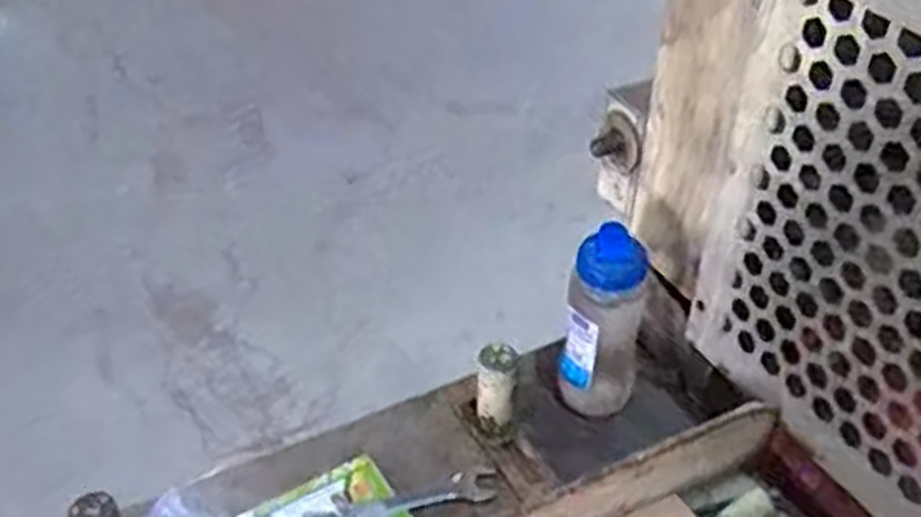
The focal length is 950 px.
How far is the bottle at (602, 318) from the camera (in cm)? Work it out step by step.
Edge pixels: (616, 220), (590, 417)
Real span: about 18.1 cm
Span in the image = sqrt((616 - 590)^2 + (417 - 220)^2) = 199 px
Distance = focal length * real span / span in the image = 950 * 18.1 / 199 = 86.4 cm
